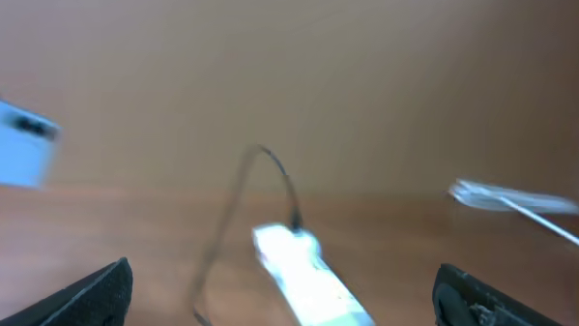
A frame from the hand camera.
(1) For this image, is the socket at (305, 279) less than 49 cm away from the camera? Answer yes or no.
Solution: yes
(2) Determine whether point (187, 137) or the phone at (12, 148) is closer to the camera.
Solution: the phone at (12, 148)
(3) Depth to point (531, 271), please.
Solution: 43.8 cm
(4) From the viewpoint of this shot, is point (96, 94) under 80 cm away? Answer yes or no.
Solution: yes
(5) Please report the distance between the lens and point (185, 323).
Solution: 33.8 cm
(6) Checking: how far is point (408, 69) from my camera right now?
Solution: 58.6 cm
